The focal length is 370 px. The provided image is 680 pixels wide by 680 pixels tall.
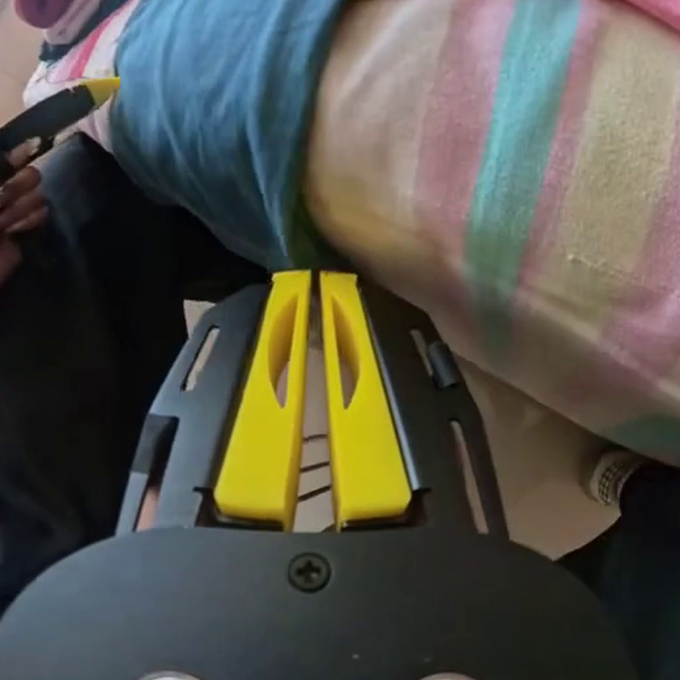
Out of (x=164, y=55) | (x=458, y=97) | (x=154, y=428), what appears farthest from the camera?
(x=164, y=55)

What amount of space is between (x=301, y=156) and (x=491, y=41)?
0.305 ft

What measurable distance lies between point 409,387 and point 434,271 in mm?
80

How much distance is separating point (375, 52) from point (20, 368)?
389 mm

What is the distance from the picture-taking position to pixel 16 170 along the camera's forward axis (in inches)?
8.59

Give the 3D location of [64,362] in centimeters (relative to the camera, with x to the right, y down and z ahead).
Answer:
(-27.2, 3.1, 30.2)

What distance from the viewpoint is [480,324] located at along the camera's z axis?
16.5cm

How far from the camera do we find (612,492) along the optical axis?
0.510m

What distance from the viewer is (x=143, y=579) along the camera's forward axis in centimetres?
4.5

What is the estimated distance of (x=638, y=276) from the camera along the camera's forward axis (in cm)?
8.9

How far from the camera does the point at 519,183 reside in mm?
100

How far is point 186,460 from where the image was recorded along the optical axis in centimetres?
6.7

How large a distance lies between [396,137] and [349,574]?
129mm

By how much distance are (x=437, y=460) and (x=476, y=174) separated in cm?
8.9

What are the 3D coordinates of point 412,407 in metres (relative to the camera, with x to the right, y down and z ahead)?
(0.016, 0.015, 0.081)

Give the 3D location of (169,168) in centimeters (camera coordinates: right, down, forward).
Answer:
(-13.0, -12.9, 23.9)

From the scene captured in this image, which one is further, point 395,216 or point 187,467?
point 395,216

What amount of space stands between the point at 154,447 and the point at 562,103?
0.139 m

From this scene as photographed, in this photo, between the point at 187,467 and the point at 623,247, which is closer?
the point at 187,467

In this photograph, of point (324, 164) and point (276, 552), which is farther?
point (324, 164)

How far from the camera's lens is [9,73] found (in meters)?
0.797

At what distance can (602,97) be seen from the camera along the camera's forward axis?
7.5cm

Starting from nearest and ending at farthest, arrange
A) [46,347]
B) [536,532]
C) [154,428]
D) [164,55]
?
[154,428]
[164,55]
[46,347]
[536,532]
